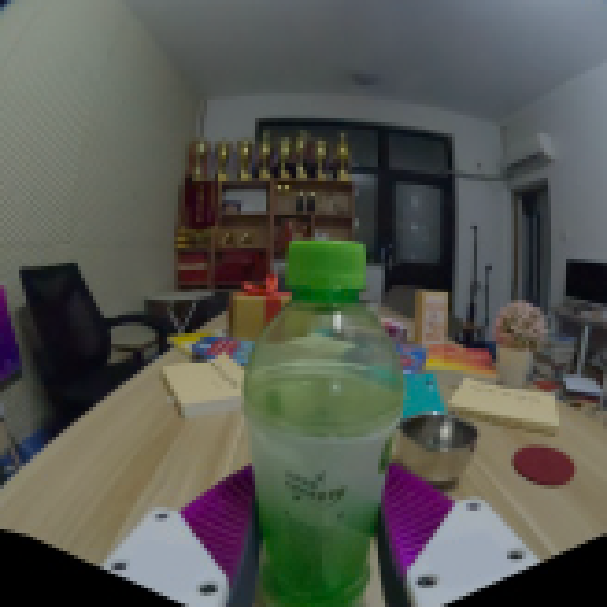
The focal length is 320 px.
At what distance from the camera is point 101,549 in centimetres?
14.9

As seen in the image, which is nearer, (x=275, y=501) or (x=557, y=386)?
(x=275, y=501)

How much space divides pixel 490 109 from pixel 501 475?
4061 millimetres

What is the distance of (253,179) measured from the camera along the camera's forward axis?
3119 millimetres

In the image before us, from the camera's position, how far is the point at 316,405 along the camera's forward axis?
0.275 ft

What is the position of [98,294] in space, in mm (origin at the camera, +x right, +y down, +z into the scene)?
(-1388, -96, 1865)

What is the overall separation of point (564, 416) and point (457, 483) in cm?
30.1

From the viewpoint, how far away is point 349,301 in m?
0.10

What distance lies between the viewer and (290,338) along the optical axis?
94 mm

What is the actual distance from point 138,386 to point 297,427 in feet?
1.72

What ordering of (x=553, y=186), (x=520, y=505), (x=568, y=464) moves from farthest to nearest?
(x=553, y=186), (x=568, y=464), (x=520, y=505)

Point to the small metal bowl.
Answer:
(442, 445)

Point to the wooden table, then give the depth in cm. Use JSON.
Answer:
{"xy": [123, 460], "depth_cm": 28.1}

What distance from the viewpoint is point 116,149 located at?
180.9 cm

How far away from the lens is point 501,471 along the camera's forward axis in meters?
0.27

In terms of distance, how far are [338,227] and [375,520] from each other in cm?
334.3

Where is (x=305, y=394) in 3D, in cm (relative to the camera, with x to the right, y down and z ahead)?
(0.0, 2.4, 8.5)

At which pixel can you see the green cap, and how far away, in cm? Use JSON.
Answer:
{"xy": [327, 264], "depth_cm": 9.7}

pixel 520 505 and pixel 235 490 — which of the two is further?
pixel 520 505

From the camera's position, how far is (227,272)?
3240 mm
